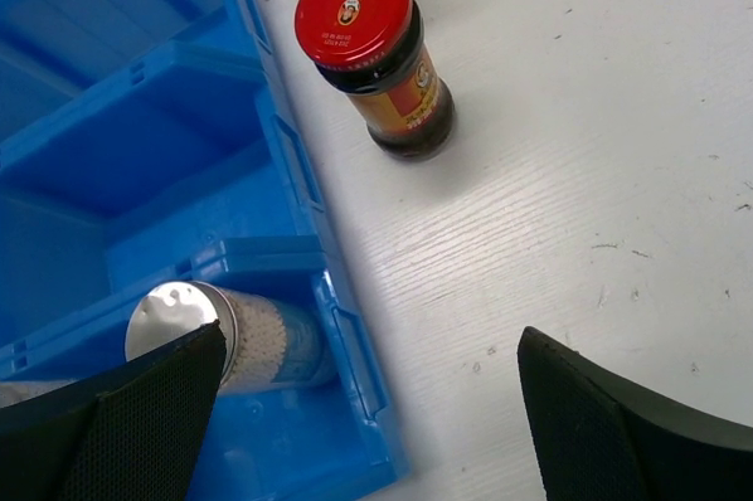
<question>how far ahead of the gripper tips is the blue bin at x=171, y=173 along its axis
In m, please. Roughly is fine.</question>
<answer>0.26m</answer>
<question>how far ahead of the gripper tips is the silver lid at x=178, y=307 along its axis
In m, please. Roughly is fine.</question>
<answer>0.06m</answer>
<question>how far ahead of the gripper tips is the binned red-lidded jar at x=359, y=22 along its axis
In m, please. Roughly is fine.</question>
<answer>0.19m</answer>
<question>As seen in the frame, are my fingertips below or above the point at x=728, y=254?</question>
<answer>below</answer>
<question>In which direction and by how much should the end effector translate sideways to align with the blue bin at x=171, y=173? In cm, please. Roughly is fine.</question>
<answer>19cm left</answer>
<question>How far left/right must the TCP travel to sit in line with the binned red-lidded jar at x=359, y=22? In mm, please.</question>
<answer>12mm left</answer>
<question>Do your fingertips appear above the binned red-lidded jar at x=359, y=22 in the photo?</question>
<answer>no</answer>
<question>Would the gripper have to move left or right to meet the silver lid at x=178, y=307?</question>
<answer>left</answer>
